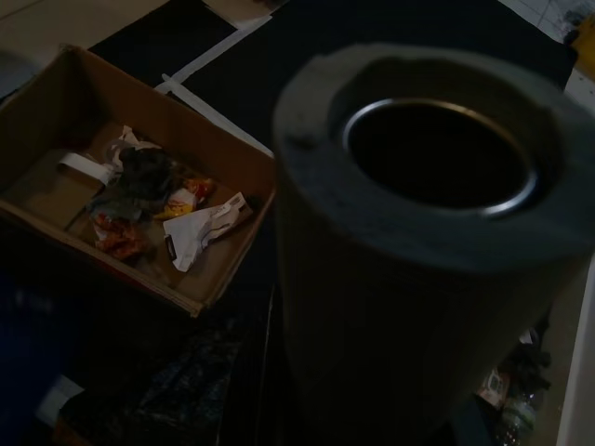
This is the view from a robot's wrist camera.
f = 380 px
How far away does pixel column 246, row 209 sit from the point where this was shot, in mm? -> 724
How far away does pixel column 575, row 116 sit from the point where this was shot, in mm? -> 50
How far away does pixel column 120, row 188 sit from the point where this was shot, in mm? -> 693
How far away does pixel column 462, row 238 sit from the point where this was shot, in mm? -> 42
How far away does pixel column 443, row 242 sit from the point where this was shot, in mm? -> 42
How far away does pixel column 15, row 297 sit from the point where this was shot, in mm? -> 628
